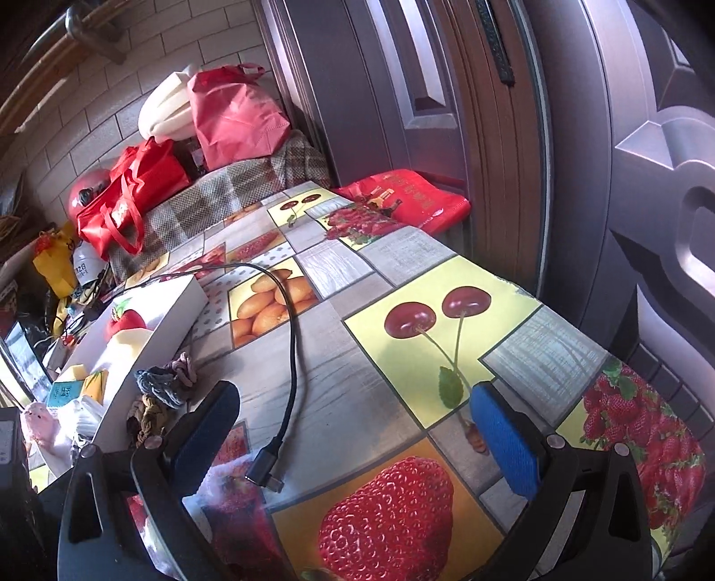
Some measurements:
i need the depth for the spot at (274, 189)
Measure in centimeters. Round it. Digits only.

66

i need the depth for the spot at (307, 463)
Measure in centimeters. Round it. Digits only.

14

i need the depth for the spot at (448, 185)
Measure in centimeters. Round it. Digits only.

57

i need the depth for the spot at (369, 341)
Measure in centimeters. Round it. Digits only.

20

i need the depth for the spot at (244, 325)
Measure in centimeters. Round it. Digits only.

27

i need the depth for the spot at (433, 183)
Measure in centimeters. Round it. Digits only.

62

